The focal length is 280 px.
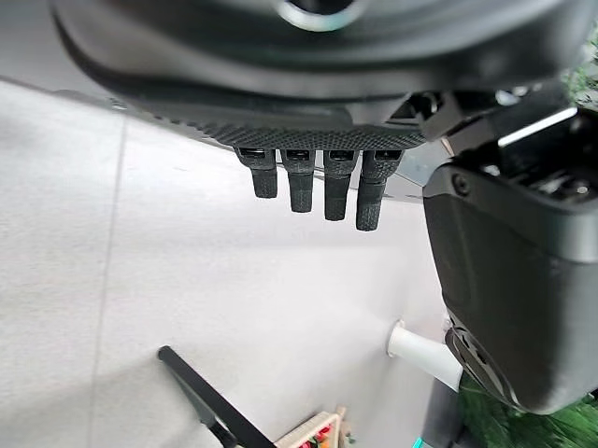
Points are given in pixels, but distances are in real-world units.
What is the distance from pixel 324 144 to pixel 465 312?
6.5 centimetres

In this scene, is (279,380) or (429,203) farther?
(279,380)

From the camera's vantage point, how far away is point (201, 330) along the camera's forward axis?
742 millimetres

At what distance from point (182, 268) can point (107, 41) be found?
689mm

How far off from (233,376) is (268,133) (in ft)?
3.08

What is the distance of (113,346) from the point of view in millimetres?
575

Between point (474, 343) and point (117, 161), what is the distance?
628 millimetres

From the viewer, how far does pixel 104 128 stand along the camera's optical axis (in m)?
0.50

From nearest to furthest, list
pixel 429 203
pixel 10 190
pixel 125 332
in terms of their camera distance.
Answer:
pixel 429 203 < pixel 10 190 < pixel 125 332

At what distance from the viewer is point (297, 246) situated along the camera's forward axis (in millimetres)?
999

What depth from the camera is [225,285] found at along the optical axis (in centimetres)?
77.8

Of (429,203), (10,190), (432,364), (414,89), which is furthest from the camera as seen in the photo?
(432,364)

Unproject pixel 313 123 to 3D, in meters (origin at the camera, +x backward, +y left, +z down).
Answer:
(-0.063, 0.000, -0.025)

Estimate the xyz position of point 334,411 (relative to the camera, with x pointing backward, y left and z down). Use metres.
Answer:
(-1.444, -0.102, 0.906)

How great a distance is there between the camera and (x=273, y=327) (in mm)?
969

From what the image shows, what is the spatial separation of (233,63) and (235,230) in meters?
0.75

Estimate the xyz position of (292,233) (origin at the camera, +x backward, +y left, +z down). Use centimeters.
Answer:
(-96.6, 7.2, -0.1)

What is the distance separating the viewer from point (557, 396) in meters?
0.06

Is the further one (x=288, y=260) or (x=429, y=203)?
(x=288, y=260)

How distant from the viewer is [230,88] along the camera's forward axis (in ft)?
0.17

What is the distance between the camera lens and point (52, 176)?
45.7 centimetres

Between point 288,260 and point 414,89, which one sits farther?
point 288,260

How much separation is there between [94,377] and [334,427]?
3.978 feet
